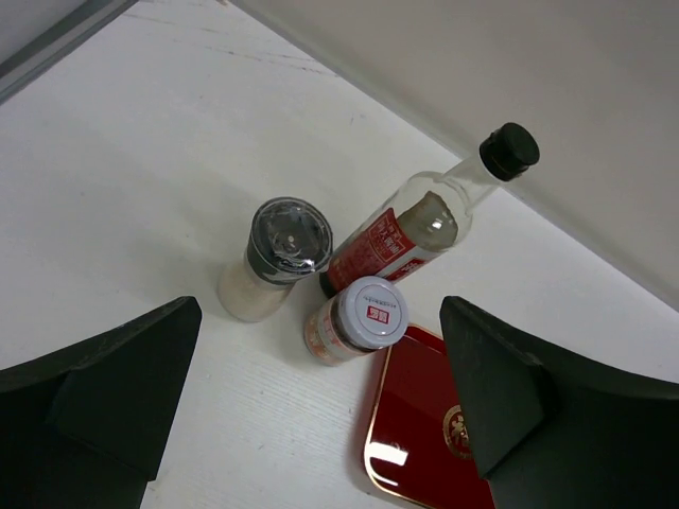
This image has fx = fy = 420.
Point to a white-lidded jar, then give the depth in meters. If something is missing from the image, reply can't see it.

(357, 318), 0.34 meters

Is there a tall bottle in this image?

Yep.

For this photo, is pixel (538, 180) or pixel (512, 157) closer to the camera?

Pixel (512, 157).

